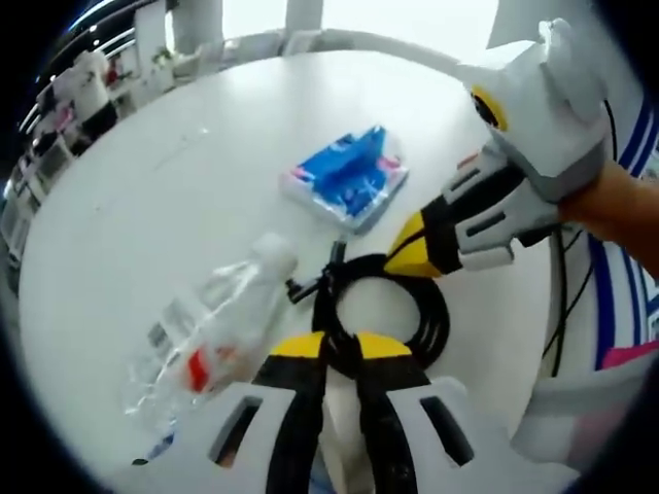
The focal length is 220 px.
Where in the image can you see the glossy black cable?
(396, 309)

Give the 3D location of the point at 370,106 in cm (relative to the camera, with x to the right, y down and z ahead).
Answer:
(6.7, -28.4, 39.3)

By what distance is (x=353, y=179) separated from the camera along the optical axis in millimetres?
215

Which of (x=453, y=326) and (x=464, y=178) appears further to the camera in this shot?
(x=453, y=326)

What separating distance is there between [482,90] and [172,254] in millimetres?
263

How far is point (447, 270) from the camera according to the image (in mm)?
127

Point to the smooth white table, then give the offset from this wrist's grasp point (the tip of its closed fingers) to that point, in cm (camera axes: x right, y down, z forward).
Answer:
(154, 206), offset (-22.7, -9.5, 7.5)

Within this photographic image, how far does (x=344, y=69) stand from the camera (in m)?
0.622

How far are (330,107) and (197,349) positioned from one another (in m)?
0.428

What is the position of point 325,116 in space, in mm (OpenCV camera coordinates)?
(-22, -221, 341)

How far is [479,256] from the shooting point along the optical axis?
0.338ft

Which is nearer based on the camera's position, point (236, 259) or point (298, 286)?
point (298, 286)

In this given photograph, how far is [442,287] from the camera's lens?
0.180 metres

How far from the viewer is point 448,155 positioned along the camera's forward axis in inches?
12.41

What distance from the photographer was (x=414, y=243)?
14.7cm

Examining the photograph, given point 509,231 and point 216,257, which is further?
point 216,257

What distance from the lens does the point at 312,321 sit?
0.487 ft

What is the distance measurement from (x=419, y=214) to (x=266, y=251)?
0.115 meters

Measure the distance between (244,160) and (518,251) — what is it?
381mm
